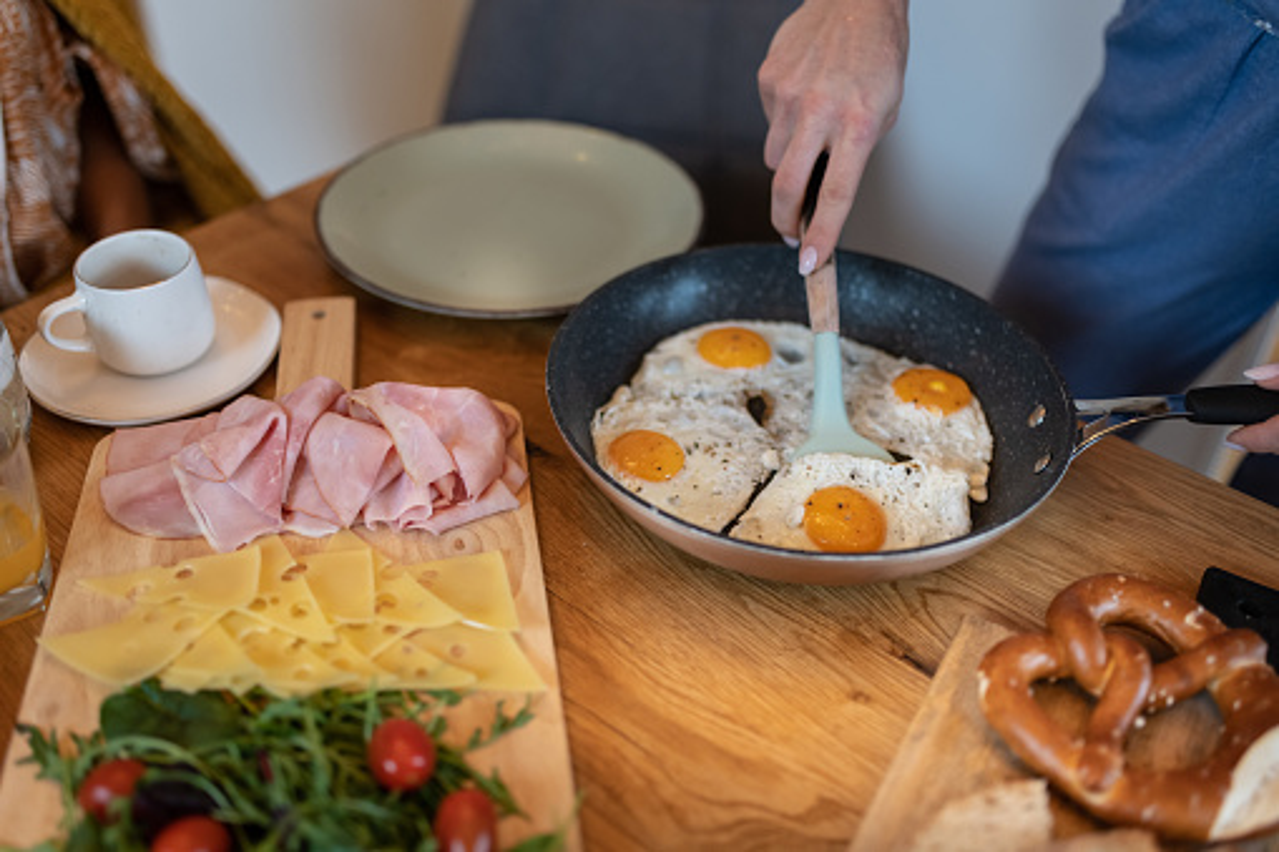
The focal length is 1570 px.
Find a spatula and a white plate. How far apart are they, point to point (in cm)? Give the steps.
Spatula: pixel (827, 355), depth ≈ 93.1 cm
White plate: pixel (503, 217), depth ≈ 112.9 cm
Offset in the image plane ≈ 23.5 cm
Depth offset = 112.9 − 93.1 = 19.8 cm
Straight-line distance = √(offset in the image plane² + depth offset²) = √(23.5² + 19.8²) = 30.7 cm
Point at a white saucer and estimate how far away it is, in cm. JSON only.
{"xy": [167, 390], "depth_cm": 95.7}
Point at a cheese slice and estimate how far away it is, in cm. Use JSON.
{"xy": [189, 581], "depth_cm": 81.4}
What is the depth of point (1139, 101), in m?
1.070
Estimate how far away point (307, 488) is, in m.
0.869
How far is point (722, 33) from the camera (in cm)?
145.6
